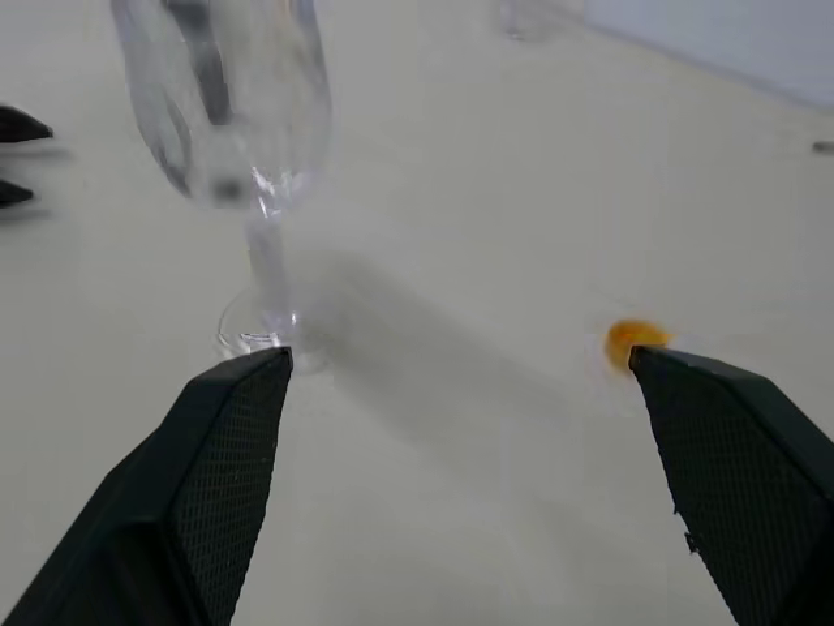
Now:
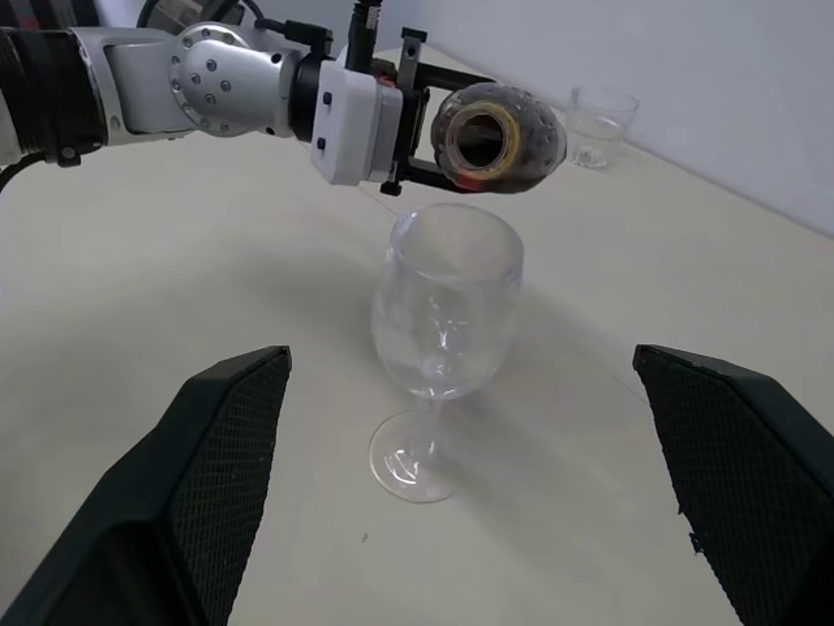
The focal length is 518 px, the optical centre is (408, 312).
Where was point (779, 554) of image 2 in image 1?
on the gripper
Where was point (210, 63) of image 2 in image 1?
out of view
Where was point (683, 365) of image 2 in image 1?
on the gripper
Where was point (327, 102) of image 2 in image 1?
out of view
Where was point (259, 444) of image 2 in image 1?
on the gripper
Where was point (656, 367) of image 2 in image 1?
on the gripper
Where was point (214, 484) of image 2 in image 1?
on the gripper
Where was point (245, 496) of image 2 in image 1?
on the gripper
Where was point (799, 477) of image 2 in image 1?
on the gripper
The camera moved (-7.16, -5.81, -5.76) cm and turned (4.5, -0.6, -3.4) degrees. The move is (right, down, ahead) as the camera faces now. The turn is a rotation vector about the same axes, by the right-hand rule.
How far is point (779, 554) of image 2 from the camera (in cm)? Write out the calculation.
Match in image 1: it moves with the camera, so can't triangulate
Depth ≈ 6.5 cm
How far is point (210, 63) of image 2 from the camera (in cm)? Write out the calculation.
Match in image 1: out of view, so can't triangulate
Depth ≈ 26.6 cm
